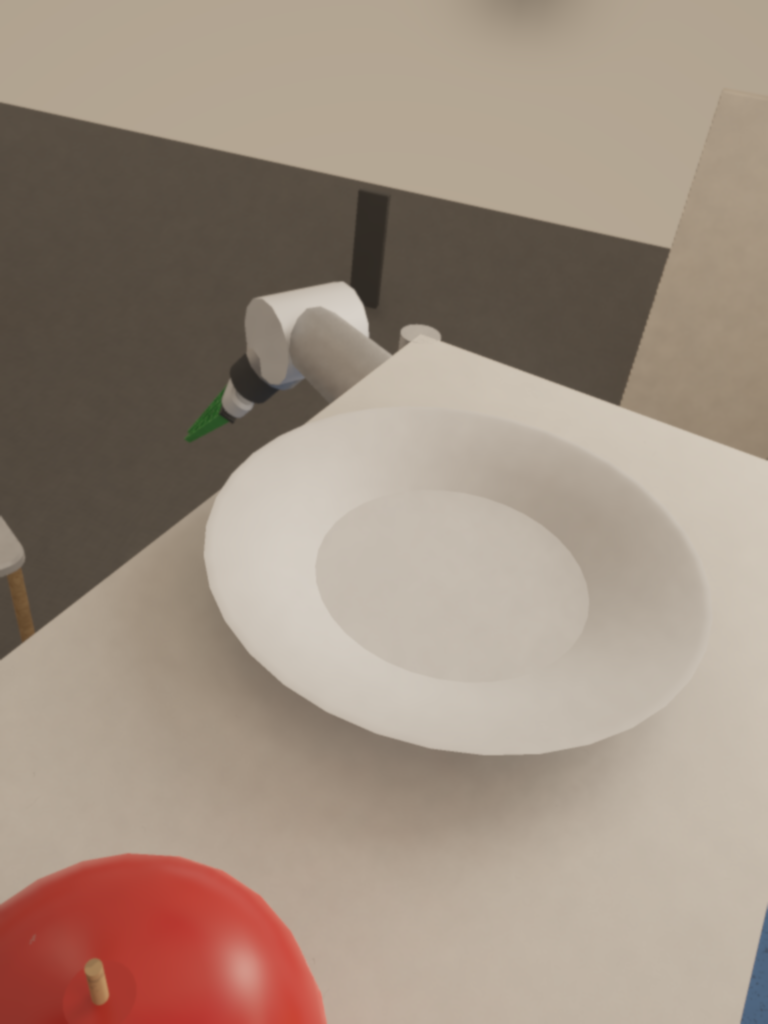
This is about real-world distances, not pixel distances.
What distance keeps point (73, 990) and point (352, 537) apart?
205mm

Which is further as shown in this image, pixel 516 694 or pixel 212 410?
pixel 212 410

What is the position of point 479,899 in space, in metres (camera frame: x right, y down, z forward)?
(0.025, 0.101, 0.228)

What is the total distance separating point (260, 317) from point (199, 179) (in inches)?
157.09

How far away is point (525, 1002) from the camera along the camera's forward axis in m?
0.209

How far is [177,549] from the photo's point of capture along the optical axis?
31.8 centimetres

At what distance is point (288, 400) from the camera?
3066 mm

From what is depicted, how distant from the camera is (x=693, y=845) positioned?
9.71 inches

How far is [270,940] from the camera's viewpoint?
0.513 ft

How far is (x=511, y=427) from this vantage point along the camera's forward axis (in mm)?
370

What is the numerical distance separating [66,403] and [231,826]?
2892 millimetres

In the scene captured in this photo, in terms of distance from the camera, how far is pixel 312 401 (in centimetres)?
307.8

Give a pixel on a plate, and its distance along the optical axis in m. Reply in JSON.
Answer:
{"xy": [458, 580], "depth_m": 0.315}

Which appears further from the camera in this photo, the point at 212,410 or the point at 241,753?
the point at 212,410

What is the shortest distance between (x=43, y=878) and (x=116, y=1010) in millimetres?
36

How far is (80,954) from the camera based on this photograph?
141 mm

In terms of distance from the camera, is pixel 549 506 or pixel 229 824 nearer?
pixel 229 824

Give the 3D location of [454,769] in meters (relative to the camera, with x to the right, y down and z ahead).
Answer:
(0.021, 0.076, 0.258)
